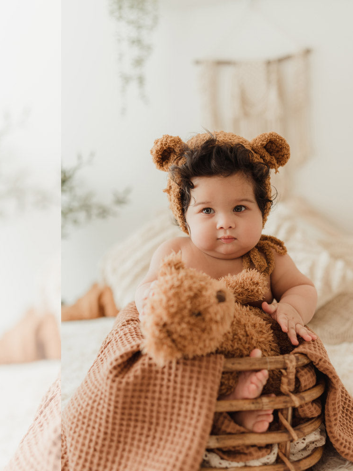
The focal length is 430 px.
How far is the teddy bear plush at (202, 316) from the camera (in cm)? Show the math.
Edges: (140, 324), (272, 324)
Actual size: about 18.9 cm
Apparent size = 272 - 140 = 132 px
Depth = focal length * actual size / apparent size = 430 * 18.9 / 132 = 61.6 cm
